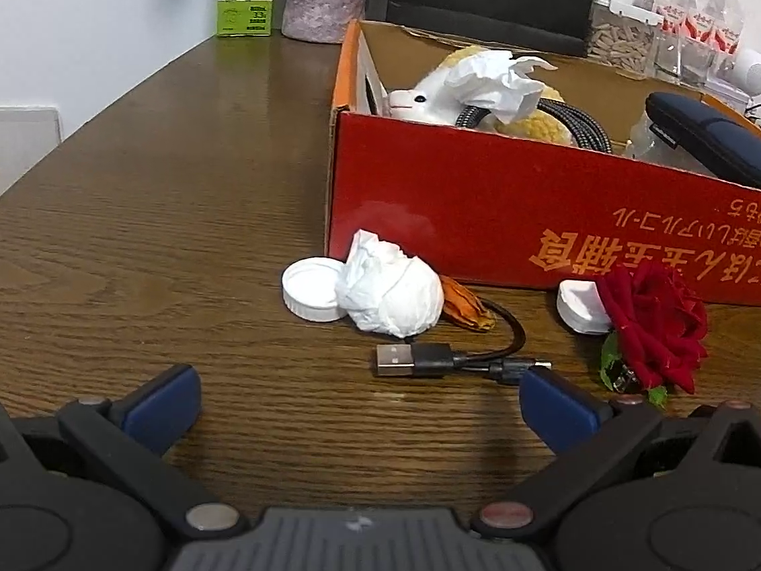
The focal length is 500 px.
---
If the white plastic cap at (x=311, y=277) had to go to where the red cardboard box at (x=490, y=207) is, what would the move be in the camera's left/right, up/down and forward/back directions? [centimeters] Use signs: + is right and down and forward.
(7.0, -2.7, -0.3)
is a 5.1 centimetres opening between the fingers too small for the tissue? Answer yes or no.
no
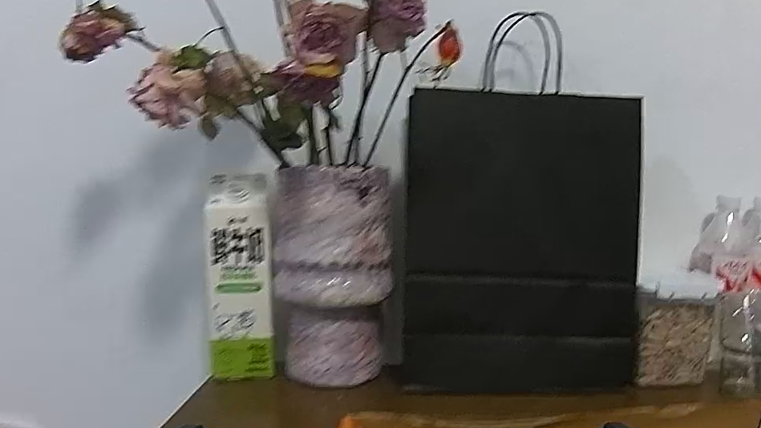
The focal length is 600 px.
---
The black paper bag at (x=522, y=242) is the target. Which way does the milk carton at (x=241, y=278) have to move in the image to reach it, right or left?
right
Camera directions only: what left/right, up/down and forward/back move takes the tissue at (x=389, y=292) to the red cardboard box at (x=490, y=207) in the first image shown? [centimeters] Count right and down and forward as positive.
(4.1, -3.2, 1.5)
